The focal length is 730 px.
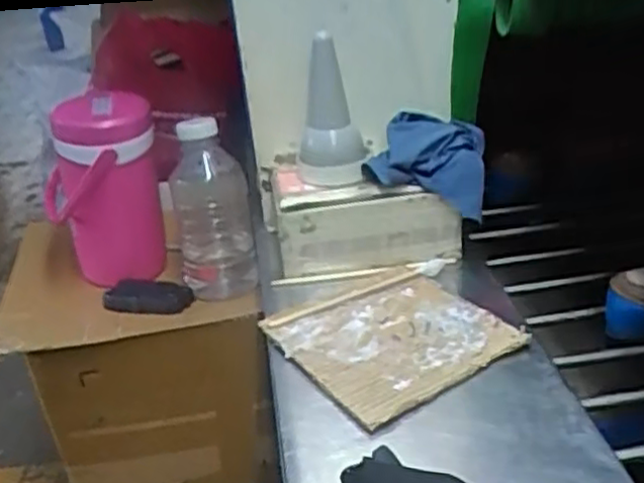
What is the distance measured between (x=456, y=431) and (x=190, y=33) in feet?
2.356

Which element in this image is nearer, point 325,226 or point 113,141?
point 325,226

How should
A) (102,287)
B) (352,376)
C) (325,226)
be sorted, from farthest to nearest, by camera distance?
1. (102,287)
2. (325,226)
3. (352,376)

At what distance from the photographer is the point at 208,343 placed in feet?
2.889

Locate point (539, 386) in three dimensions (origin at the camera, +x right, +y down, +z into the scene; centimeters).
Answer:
(17.7, 11.8, 59.2)

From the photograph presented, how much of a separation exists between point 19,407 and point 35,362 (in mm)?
1138

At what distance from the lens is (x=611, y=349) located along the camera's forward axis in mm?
712

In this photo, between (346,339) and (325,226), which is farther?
(325,226)

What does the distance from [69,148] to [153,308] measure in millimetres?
217

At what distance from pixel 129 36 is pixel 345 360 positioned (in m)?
0.716

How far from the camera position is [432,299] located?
2.329ft

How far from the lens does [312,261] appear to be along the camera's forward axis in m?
0.768

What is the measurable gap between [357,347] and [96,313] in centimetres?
41.3

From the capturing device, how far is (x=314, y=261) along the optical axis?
2.518 ft

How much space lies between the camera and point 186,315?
893 mm

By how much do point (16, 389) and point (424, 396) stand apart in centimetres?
158.5

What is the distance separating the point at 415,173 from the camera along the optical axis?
0.758m

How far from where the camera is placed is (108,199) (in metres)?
0.924

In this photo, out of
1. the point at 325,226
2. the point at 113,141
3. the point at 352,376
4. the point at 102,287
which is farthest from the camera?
the point at 102,287

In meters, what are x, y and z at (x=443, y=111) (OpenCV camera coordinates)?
(0.129, -0.138, 0.775)

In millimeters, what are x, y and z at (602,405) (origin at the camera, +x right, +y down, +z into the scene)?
(248, 145, 645)

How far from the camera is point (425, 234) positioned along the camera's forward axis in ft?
2.467

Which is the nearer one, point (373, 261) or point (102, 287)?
point (373, 261)
